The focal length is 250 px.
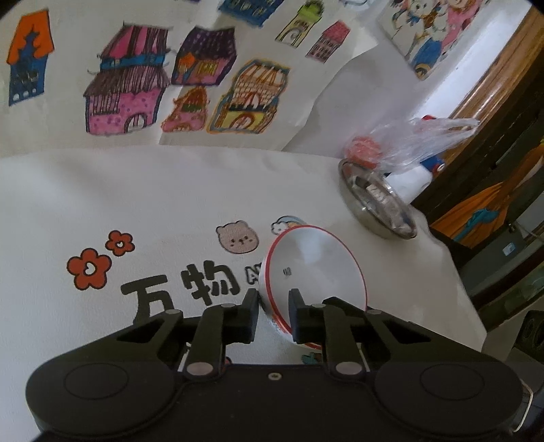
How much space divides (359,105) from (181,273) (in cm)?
39.1

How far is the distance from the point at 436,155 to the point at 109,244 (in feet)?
1.76

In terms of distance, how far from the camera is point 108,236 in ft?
0.52

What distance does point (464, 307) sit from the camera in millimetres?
398

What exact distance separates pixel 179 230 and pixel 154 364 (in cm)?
15.3

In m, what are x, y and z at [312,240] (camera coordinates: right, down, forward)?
(0.031, 0.004, 0.201)

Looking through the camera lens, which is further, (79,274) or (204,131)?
(204,131)

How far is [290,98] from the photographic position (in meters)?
0.30

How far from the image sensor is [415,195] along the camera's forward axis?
48.8 centimetres

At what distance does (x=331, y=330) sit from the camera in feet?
0.27

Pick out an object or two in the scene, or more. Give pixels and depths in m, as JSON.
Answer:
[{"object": "house drawings", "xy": [205, 59], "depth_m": 0.193}, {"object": "white red-rimmed bowl", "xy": [316, 268], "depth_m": 0.209}, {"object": "table", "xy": [101, 197], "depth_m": 0.172}, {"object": "plastic bag", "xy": [414, 143], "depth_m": 0.376}]

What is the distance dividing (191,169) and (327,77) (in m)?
0.22

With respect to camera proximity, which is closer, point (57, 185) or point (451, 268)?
point (57, 185)

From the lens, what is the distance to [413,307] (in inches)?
11.94

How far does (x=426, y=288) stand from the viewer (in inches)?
13.90

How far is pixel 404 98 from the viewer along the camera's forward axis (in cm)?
42.3

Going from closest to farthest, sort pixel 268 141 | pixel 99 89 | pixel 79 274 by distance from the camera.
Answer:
pixel 79 274, pixel 99 89, pixel 268 141

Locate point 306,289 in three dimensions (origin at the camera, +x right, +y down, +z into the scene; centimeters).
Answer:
(2.6, 4.3, 20.0)
